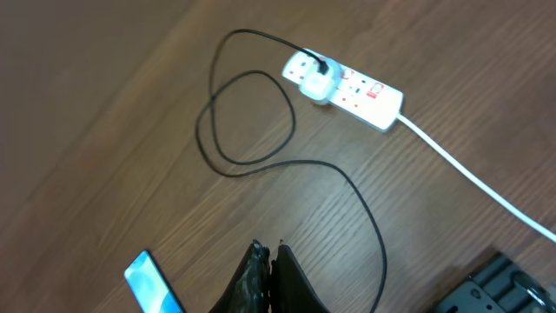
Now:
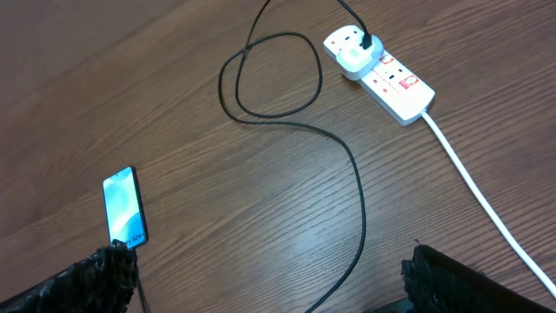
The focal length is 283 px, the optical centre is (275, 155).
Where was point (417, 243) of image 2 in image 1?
[434, 241]
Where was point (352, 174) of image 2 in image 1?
[353, 193]
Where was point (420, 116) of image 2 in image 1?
[396, 119]
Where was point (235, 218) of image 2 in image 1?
hidden
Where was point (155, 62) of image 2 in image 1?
[129, 139]
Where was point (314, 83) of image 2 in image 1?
[288, 115]
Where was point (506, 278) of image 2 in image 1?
[525, 248]
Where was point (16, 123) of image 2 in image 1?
[19, 240]
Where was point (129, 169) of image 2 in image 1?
[144, 253]
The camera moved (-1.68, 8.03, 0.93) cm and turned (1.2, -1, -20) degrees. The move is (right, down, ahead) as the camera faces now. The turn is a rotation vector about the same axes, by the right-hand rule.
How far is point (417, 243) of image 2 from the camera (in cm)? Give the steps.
Same point in image 1: (434, 241)
Lens distortion: small
Without the rotation = (434, 241) rotated by (-1.2, 1, 20) degrees = (401, 299)
Parallax in y = 299 - 243 = 56 px
Pixels from centre = 299 - 155 = 144 px
Depth = (focal length · move down - pixels from centre · move ahead) / parallax = (283 · 8.03 - 144 · 0.93) / 56 = (2272.49 - 133.92) / 56 = 2138.57 / 56 = 38.2 cm
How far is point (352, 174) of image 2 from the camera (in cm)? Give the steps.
Same point in image 1: (353, 193)
Lens distortion: small
Without the rotation = (353, 193) rotated by (-1.2, 1, 20) degrees = (340, 225)
Parallax in y = 225 - 174 = 51 px
Pixels from centre = 225 - 155 = 70 px
Depth = (focal length · move down - pixels from centre · move ahead) / parallax = (283 · 8.03 - 70 · 0.93) / 51 = (2272.49 - 65.1) / 51 = 2207.39 / 51 = 43.3 cm
